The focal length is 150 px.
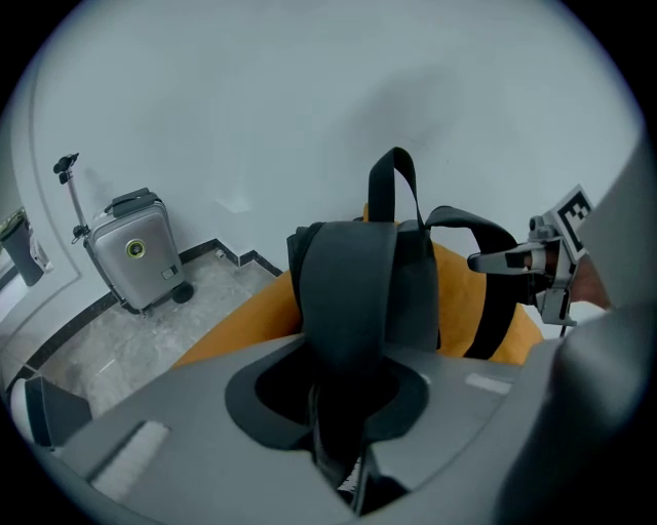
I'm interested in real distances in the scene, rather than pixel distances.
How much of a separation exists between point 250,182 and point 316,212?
0.454 m

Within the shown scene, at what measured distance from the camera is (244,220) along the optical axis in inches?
34.63

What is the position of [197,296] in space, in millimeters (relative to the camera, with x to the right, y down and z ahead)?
(-767, 215, 747)

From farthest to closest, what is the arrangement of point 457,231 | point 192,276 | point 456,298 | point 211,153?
point 192,276, point 211,153, point 457,231, point 456,298

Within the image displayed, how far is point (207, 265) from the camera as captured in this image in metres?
0.930

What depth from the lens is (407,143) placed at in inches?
15.68

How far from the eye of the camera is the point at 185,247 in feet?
2.571

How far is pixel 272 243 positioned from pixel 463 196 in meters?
0.939

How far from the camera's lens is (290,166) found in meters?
0.624

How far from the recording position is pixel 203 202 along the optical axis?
0.752m

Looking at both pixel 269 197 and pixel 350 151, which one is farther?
pixel 269 197

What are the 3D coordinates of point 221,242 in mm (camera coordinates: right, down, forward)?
(-771, -133, 996)

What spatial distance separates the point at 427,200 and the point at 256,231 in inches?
36.37

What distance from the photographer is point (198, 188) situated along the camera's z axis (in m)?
0.677

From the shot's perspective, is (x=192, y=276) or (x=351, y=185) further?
(x=192, y=276)

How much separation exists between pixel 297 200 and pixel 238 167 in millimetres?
460

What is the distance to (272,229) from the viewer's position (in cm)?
84.7

